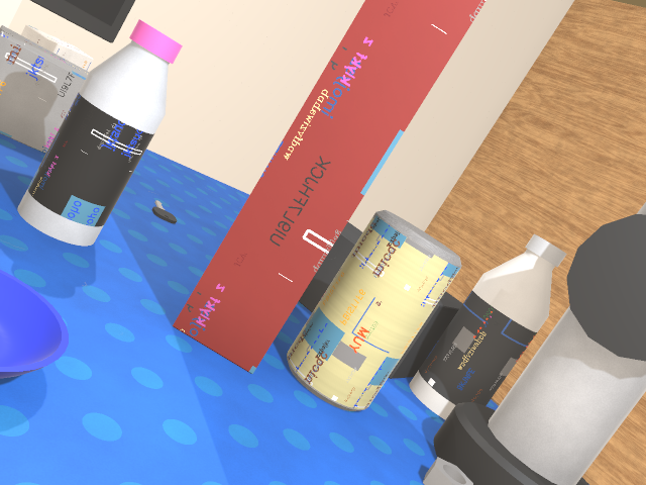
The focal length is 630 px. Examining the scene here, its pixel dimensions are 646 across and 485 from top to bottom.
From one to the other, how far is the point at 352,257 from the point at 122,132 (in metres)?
0.163

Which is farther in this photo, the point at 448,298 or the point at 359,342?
the point at 448,298

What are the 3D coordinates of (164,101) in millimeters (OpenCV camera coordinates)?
(-102, -90, 405)

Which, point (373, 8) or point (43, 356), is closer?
point (43, 356)

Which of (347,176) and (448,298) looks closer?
(347,176)

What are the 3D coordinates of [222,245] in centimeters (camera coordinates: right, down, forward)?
(-5.8, 0.1, 36.8)

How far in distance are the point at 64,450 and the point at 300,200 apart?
0.605ft

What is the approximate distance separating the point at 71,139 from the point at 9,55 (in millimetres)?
183

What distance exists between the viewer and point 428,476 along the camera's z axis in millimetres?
376

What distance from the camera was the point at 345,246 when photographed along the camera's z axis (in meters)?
0.567

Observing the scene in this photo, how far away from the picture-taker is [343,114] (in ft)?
1.160

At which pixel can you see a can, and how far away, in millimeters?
[371,311], 391 millimeters

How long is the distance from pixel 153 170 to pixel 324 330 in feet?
1.374

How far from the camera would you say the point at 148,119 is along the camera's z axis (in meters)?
0.396

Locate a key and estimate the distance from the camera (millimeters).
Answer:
(164, 213), 584 millimeters

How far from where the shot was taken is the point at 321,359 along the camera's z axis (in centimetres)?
40.1

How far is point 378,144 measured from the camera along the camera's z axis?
35.5cm

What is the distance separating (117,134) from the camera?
0.388 m

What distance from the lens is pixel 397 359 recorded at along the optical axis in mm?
411

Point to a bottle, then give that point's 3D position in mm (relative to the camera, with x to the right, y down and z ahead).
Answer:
[101, 139], at (-135, -62, 386)
